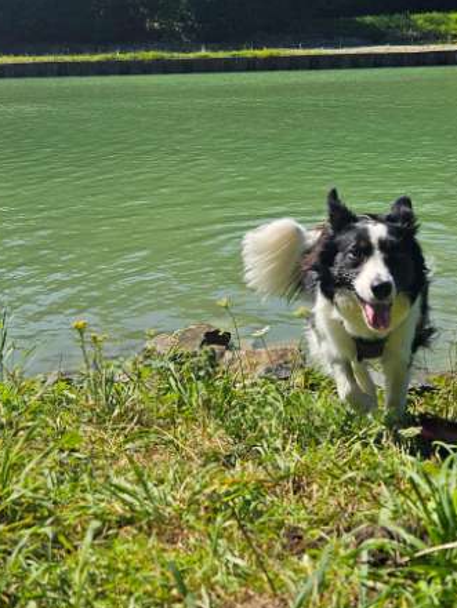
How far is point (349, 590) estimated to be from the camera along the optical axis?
2.18m

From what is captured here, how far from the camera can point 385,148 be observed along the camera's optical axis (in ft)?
43.9

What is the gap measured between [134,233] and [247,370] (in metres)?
3.87

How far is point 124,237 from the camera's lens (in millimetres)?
8056

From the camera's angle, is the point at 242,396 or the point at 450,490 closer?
the point at 450,490

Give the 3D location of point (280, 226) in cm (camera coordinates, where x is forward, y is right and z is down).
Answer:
(456, 28, -42)

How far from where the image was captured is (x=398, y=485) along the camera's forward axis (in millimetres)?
2890

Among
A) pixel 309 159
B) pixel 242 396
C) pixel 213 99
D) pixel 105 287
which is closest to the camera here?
pixel 242 396

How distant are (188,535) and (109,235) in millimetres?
5809

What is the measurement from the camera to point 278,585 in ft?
7.49

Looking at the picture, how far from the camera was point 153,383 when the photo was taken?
418 cm

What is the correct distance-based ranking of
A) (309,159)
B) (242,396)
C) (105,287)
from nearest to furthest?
(242,396)
(105,287)
(309,159)

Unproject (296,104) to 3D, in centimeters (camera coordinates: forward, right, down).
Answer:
(2066, 169, -497)

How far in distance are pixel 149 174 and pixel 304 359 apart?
701cm

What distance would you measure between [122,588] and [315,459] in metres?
1.07

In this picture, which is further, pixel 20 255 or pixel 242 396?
pixel 20 255

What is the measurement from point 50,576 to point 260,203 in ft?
23.9

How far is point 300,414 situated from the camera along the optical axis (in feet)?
12.1

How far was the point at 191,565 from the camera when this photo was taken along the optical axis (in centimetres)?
237

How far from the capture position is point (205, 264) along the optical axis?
283 inches

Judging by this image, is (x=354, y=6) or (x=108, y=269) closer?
(x=108, y=269)

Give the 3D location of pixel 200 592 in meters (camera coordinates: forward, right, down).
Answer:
(2.25, -0.07, 0.70)

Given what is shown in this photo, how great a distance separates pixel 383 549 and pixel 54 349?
3.42m
